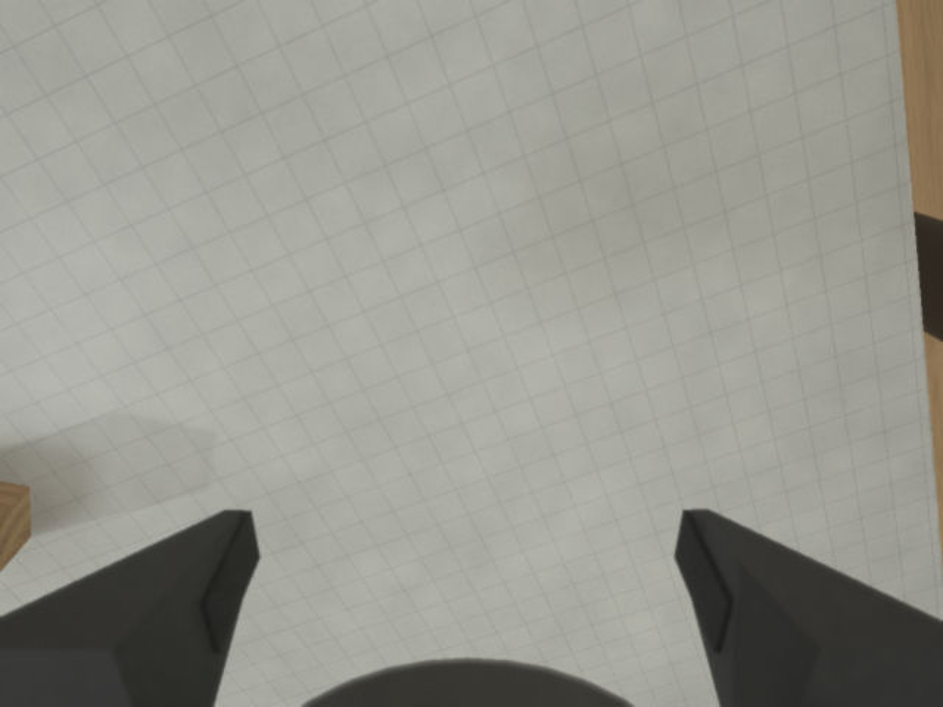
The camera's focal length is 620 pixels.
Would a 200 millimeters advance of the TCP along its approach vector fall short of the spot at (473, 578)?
No

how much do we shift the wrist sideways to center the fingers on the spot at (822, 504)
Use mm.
134 millimeters to the right

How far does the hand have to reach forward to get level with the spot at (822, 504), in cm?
8.3 centimeters

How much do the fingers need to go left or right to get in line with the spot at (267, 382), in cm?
6.6 centimeters to the left

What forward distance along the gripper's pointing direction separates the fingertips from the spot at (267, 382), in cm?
7.7 centimeters

